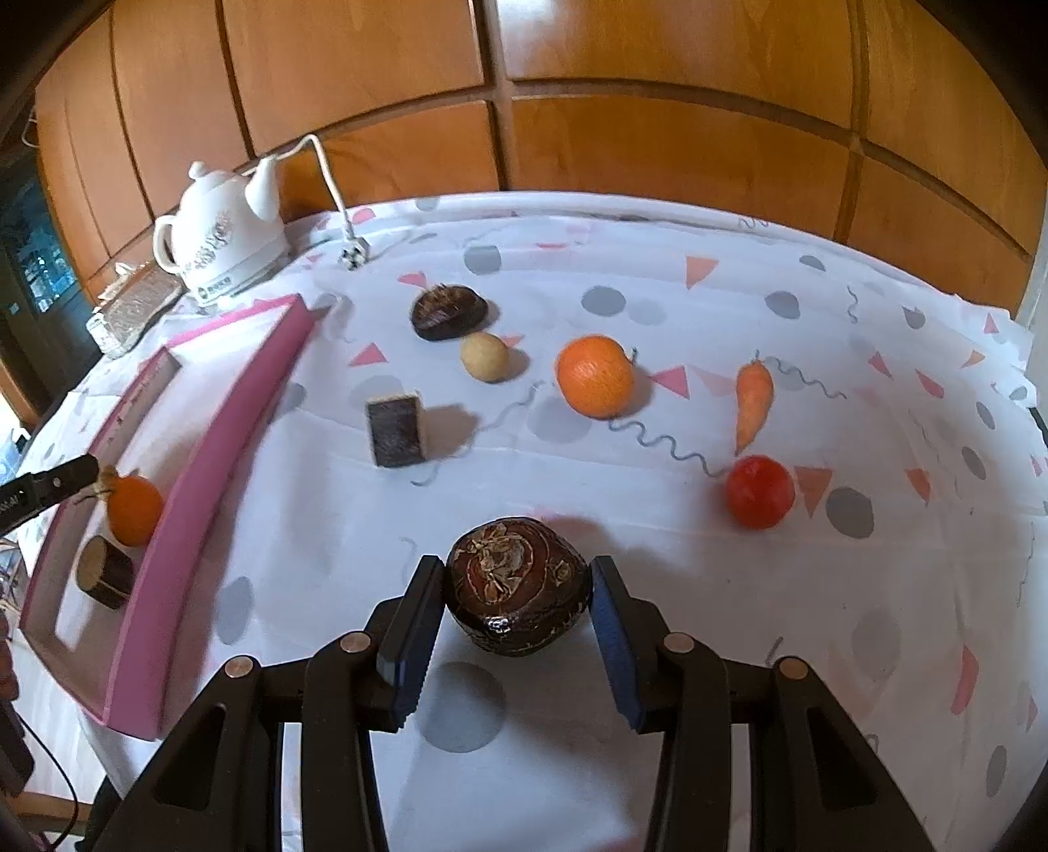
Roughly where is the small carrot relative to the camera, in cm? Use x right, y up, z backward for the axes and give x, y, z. (12.2, 3.5, -17.7)
